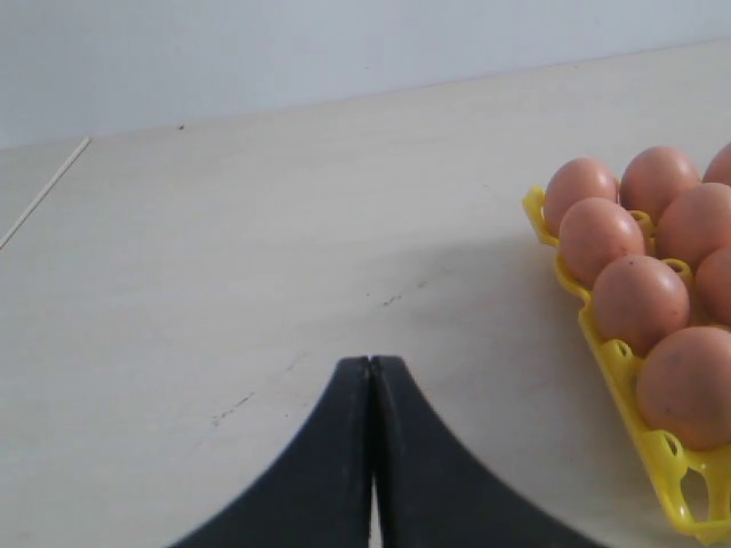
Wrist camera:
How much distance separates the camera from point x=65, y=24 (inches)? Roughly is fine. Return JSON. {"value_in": 24}
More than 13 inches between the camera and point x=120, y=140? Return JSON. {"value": true}
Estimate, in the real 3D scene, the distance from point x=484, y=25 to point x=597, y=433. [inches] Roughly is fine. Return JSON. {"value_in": 19}
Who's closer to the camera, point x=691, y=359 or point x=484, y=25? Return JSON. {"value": "point x=691, y=359"}
